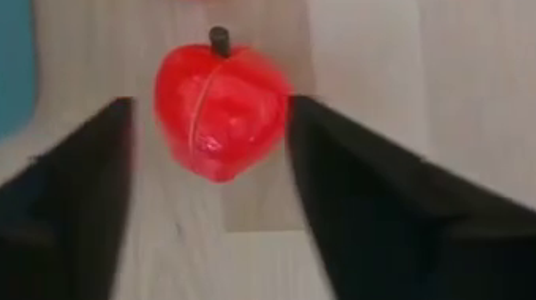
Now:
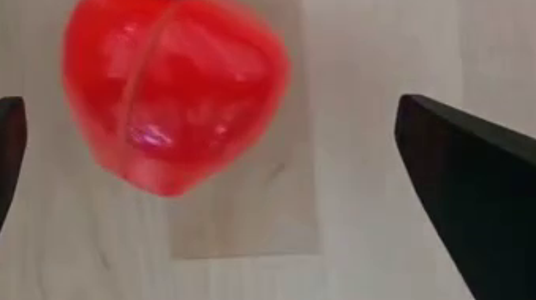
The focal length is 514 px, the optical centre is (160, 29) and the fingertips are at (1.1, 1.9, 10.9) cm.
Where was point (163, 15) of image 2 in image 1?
[215, 69]
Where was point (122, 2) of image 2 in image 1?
[190, 61]
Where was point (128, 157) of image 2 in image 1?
[195, 158]
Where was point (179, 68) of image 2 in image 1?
[225, 103]
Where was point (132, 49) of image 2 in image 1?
[197, 91]
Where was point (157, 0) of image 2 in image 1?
[211, 60]
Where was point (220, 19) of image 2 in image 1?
[250, 72]
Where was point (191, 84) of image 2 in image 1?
[232, 112]
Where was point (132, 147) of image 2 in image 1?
[198, 151]
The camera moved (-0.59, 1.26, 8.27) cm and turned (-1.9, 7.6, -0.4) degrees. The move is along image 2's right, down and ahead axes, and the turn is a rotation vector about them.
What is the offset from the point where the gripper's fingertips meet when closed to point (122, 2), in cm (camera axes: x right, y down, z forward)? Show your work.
Same point in image 1: (190, 61)
Lens distortion: small
With the camera's turn undone = (190, 61) rotated by (1.9, -7.6, 0.4) degrees = (122, 44)
Shift in y = 44 - 2 = 42 px
Pixels from centre = 44 - 29 = 15 px
Depth = (focal length × move down - pixels from centre × move ahead) / shift = (514 × 1.26 - 15 × 8.27) / 42 = (647.64 - 124.05) / 42 = 523.59 / 42 = 12.5 cm
Right of the camera = (x - centre x) × depth / focal length = (122 - 160) × 12.5 / 514 = -0.9 cm
Down from the camera = (y - centre y) × depth / focal length = (2 - 29) × 12.5 / 514 = -0.7 cm
Offset = (right, down, depth) - fingertips = (-0.9, -0.7, 12.5) - (1.1, 1.9, 10.9) = (-2.0, -2.6, 1.6) cm
Between the fingers? no
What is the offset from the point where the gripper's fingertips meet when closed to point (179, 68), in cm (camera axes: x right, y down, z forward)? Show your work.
Same point in image 1: (225, 103)
Lens distortion: small
With the camera's turn undone = (225, 103) rotated by (1.9, -7.6, 0.4) degrees = (156, 85)
Shift in x = 156 - 179 = -23 px
Pixels from centre = 156 - 160 = -4 px
Depth = (focal length × move right - pixels from centre × move ahead) / shift = (514 × (-0.59) - (-4) × 8.27) / (-23) = (-303.26 - (-33.08)) / (-23) = -270.18 / (-23) = 11.7 cm
Right of the camera = (x - centre x) × depth / focal length = (179 - 160) × 11.7 / 514 = 0.4 cm
Down from the camera = (y - centre y) × depth / focal length = (68 - 29) × 11.7 / 514 = 0.9 cm
Offset = (right, down, depth) - fingertips = (0.4, 0.9, 11.7) - (1.1, 1.9, 10.9) = (-0.7, -1.0, 0.8) cm
Between the fingers? maybe
